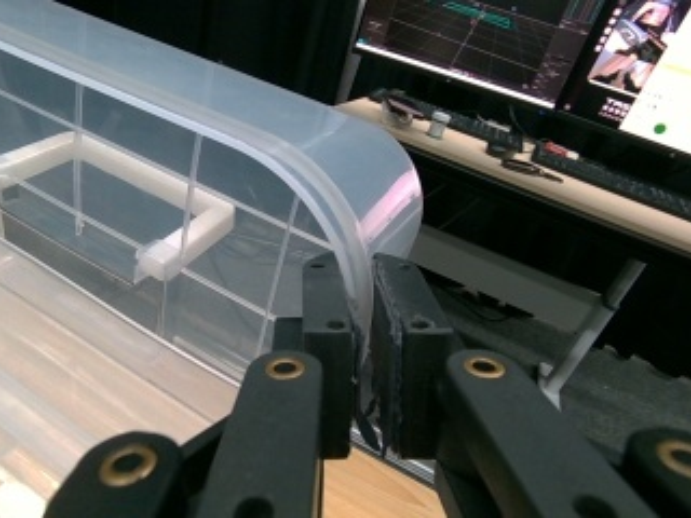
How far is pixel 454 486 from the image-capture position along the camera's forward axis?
2.90 inches

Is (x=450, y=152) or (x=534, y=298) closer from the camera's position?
(x=450, y=152)

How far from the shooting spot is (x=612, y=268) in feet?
5.113

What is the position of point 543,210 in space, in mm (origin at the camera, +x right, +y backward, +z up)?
(378, -922, 93)

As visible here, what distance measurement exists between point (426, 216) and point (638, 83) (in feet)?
2.586

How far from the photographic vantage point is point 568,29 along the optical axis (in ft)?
4.273

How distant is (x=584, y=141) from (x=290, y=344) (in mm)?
1575

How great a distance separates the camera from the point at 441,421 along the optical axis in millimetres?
80

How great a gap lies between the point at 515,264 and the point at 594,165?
0.383m

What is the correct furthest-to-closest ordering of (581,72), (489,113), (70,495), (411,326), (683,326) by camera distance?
1. (683,326)
2. (489,113)
3. (581,72)
4. (411,326)
5. (70,495)

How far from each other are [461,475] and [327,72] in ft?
6.467

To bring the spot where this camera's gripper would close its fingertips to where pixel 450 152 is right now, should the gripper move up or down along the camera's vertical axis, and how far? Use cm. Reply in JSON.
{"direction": "up", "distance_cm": 24.4}

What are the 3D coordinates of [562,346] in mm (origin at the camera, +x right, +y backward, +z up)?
(867, -1929, -351)

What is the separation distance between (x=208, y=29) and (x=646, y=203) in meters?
1.516

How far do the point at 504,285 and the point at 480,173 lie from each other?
72.8 centimetres

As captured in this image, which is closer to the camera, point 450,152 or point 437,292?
point 450,152

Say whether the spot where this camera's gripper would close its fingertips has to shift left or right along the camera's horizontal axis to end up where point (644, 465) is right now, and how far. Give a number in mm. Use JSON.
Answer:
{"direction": "right", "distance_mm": 33}

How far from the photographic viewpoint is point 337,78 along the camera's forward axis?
6.163ft

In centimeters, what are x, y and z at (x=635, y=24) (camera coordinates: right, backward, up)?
(74.9, -125.1, 60.7)

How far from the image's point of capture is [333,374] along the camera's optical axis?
81mm

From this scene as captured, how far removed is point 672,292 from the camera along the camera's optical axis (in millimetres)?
1825

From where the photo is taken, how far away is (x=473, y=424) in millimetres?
63

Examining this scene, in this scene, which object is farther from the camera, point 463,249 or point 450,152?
point 463,249

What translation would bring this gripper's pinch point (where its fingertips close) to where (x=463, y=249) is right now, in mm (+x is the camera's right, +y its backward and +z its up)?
(390, -1488, 39)

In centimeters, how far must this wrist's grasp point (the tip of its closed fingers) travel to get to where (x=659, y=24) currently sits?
150.1

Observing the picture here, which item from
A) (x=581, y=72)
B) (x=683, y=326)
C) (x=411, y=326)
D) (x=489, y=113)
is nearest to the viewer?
(x=411, y=326)

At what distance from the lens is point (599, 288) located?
5.135 ft
